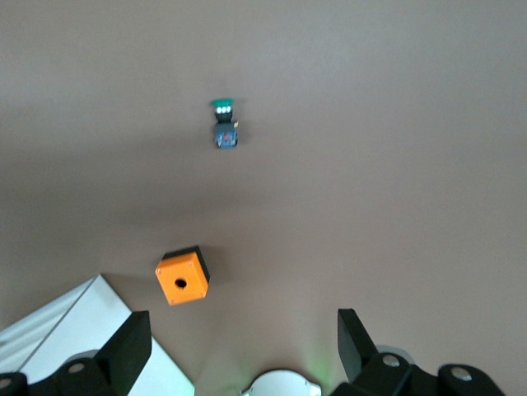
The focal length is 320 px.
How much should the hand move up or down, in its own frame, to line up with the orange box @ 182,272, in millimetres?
119 mm down

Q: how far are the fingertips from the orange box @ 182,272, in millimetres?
Around 440 mm

